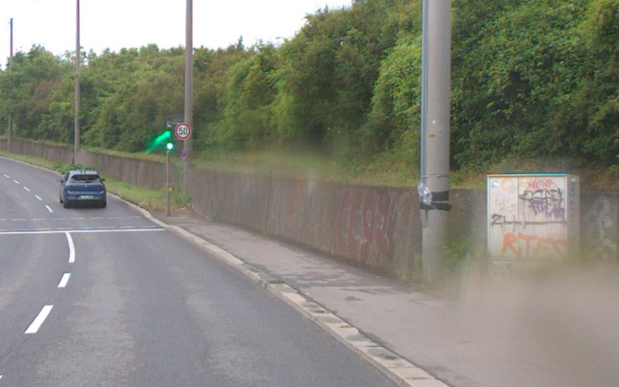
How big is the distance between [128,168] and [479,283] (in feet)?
136

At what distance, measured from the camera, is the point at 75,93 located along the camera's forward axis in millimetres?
73709

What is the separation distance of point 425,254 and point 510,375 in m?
7.57

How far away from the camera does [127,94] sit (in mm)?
57655

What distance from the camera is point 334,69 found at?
26.6 m

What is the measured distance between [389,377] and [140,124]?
46.4m

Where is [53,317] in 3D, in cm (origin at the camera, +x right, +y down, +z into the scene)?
(-316, 146, 1307)

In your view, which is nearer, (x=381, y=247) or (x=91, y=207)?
(x=381, y=247)

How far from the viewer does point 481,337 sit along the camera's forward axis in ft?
33.9

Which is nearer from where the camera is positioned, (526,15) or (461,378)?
(461,378)

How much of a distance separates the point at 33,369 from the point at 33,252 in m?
16.9

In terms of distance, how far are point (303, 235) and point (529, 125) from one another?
7.91 m

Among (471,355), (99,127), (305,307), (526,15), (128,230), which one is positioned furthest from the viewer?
(99,127)

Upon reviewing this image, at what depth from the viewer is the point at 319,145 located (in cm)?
3340

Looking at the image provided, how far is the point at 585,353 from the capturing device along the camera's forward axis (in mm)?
9295

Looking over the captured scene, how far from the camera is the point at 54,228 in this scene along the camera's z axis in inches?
1323

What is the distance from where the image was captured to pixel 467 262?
50.3ft

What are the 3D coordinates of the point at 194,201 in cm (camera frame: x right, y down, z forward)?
(-443, 29, 4140)

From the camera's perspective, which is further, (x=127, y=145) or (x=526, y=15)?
(x=127, y=145)

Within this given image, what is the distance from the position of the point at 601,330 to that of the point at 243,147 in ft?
98.6

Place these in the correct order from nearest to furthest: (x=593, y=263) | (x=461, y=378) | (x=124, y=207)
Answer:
(x=461, y=378) < (x=593, y=263) < (x=124, y=207)

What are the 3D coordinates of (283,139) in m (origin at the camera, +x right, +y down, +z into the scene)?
(-0.88, -1.74, 36.64)

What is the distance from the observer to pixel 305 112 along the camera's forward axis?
31526 mm
